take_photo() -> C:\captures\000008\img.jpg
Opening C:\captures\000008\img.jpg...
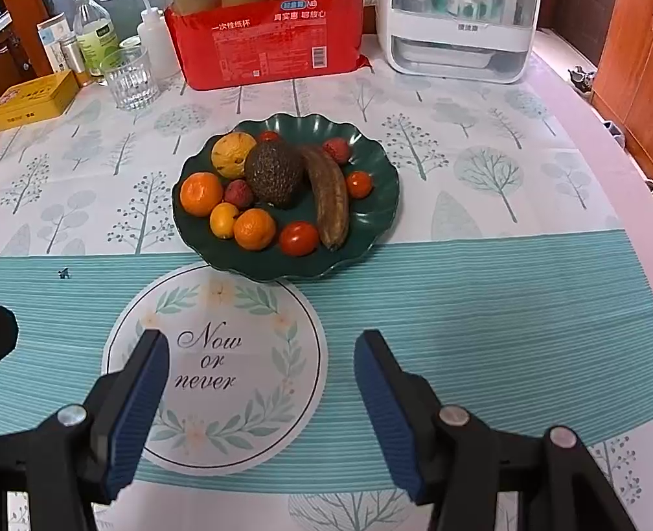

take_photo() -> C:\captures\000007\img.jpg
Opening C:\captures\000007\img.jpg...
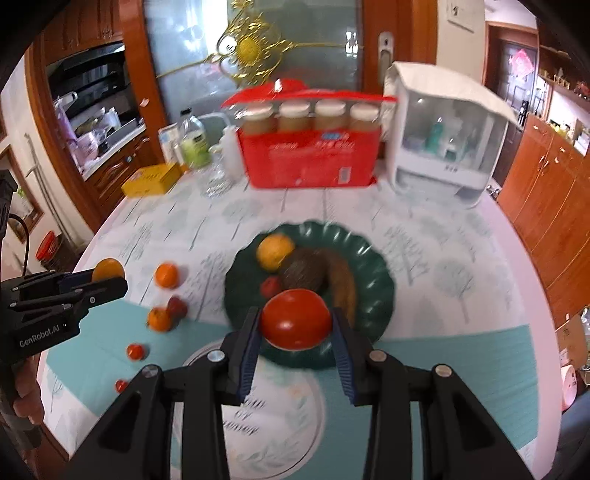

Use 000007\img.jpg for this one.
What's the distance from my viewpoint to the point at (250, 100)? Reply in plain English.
Its depth is about 340 mm.
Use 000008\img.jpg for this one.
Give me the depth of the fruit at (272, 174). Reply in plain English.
Its depth is about 375 mm.
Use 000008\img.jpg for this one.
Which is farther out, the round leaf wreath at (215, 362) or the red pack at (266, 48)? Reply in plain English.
It's the red pack.
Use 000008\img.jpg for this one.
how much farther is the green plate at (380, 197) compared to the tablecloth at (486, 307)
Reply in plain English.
Looks like 54 mm.
